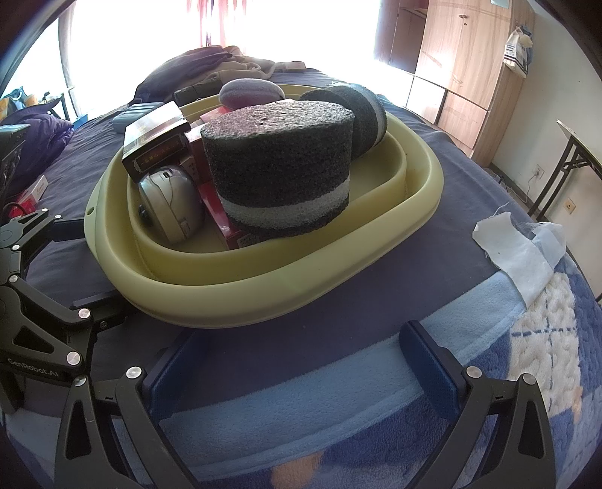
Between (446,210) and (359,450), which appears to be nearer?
(359,450)

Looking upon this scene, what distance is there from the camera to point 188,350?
0.08 m

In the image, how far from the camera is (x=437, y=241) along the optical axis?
0.14 meters

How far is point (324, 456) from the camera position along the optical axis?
2.70 inches

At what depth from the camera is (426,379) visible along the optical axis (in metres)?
0.07

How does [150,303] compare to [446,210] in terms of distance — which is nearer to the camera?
[150,303]

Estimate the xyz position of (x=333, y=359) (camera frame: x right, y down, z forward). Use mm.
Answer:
(14, 45, 95)

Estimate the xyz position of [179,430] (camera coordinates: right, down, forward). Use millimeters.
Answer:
(-52, 74, 70)

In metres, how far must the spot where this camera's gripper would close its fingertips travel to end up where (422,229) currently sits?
0.10

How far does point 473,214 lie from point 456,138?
162.1cm

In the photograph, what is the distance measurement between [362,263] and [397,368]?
54 mm

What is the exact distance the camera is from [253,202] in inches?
2.84

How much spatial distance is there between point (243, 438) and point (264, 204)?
90 millimetres

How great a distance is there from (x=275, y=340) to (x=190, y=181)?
0.08 metres

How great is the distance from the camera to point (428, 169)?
4.47 inches

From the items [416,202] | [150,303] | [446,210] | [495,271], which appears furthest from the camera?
[446,210]

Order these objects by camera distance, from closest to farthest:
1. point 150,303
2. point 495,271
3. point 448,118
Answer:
point 150,303
point 495,271
point 448,118

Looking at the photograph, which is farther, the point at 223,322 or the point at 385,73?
the point at 385,73

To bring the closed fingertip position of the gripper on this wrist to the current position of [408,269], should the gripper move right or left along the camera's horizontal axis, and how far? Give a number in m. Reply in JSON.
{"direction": "right", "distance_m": 0.059}

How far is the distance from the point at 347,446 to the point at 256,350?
0.06m

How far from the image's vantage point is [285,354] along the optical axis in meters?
0.10

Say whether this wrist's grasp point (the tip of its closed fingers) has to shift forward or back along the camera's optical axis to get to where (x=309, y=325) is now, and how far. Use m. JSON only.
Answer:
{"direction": "back", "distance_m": 0.025}

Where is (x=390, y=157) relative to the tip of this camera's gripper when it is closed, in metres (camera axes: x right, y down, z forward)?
(0.058, -0.103, 0.011)

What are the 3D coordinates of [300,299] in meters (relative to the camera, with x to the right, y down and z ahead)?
(-0.001, 0.013, 0.072)

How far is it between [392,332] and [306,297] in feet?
0.18

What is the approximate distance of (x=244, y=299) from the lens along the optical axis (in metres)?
0.07

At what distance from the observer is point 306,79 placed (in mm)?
375
